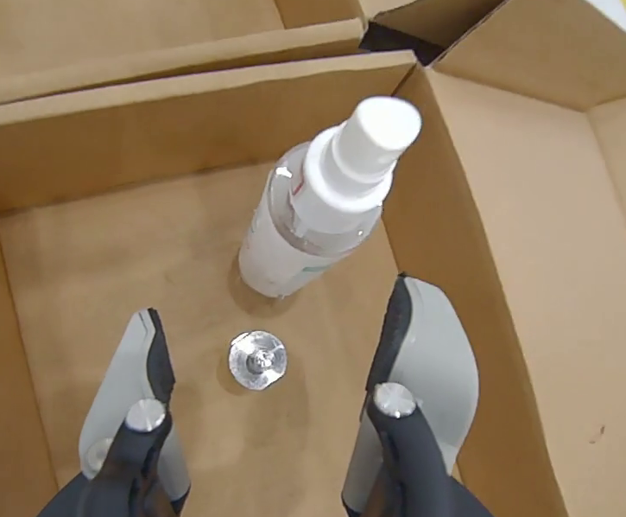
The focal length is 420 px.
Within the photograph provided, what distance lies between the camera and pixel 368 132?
0.327 ft

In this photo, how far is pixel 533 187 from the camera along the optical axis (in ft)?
0.752

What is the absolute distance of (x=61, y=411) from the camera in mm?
184

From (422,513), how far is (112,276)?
0.624 ft

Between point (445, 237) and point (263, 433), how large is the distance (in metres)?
0.137

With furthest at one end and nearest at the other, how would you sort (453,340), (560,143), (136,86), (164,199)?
(560,143) → (164,199) → (136,86) → (453,340)

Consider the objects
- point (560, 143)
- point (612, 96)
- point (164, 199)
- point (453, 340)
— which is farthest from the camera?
point (612, 96)

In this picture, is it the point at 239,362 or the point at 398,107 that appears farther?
the point at 239,362

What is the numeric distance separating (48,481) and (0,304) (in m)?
0.084

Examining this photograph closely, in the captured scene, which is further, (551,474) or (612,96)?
(612,96)

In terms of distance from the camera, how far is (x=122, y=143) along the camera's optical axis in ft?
0.605

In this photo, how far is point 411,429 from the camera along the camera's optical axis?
0.081 metres

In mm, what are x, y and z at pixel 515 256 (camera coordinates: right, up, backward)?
(94, 1, -198)

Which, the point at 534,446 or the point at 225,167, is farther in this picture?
the point at 225,167

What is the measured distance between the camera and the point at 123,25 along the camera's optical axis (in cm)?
24.1

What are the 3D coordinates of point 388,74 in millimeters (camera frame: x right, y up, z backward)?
(33, 84, -202)

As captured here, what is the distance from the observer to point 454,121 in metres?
0.203

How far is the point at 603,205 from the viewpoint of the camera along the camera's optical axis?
0.970ft

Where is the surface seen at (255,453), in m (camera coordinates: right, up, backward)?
(-0.031, -0.101, -0.203)

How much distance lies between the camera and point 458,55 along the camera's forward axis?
7.95 inches

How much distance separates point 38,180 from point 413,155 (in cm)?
18.1

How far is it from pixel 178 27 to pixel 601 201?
11.66 inches

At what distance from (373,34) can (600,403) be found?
21.6 cm
